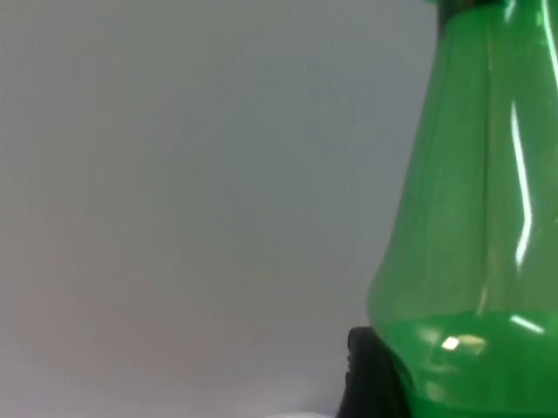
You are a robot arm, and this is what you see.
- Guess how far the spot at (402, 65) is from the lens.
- 0.284 m.
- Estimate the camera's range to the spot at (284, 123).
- 0.279 m.
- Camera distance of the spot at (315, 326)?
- 0.320 m.
